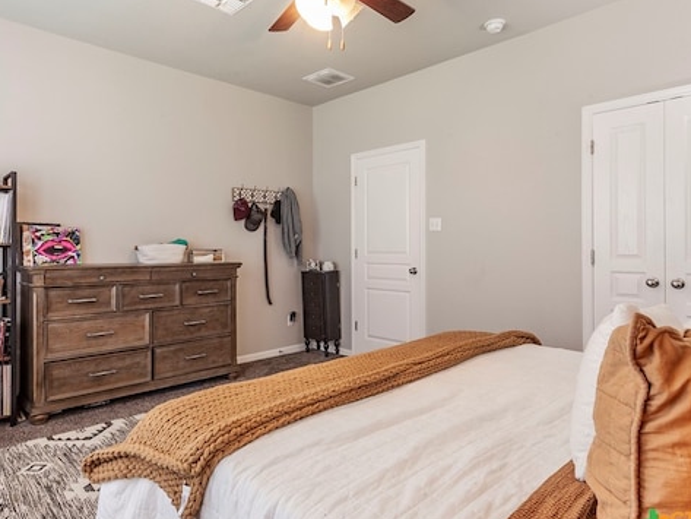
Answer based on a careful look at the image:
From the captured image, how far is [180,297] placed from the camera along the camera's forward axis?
11.5 ft

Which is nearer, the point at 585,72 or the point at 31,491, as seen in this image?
the point at 31,491

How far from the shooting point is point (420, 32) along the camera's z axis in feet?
11.3

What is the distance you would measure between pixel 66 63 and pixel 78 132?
0.52 m

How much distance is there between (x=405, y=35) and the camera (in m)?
3.48

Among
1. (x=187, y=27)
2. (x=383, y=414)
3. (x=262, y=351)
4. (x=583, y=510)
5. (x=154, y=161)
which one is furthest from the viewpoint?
(x=262, y=351)

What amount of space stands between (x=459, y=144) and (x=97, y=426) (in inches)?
136

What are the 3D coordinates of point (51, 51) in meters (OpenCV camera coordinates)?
(-2.21, -1.56, 3.19)

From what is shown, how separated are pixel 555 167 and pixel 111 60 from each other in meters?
3.56

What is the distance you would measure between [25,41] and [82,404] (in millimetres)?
2615

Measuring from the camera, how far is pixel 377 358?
1.93m

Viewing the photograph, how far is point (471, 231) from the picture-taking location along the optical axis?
3.98 meters

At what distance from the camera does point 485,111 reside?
3842 mm

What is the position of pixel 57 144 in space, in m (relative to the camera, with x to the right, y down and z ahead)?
(-2.18, -0.87, 3.25)

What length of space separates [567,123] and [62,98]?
12.3 ft

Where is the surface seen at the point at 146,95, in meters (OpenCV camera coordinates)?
(-1.71, -1.41, 3.75)

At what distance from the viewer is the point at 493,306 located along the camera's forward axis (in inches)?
152

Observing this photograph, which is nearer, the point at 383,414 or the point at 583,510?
the point at 583,510

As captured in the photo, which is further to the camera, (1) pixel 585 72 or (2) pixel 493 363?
(1) pixel 585 72

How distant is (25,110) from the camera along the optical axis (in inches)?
121

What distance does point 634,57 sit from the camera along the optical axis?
3149 mm

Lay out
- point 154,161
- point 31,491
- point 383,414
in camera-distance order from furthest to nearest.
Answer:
point 154,161 > point 31,491 > point 383,414

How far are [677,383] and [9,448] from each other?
301cm
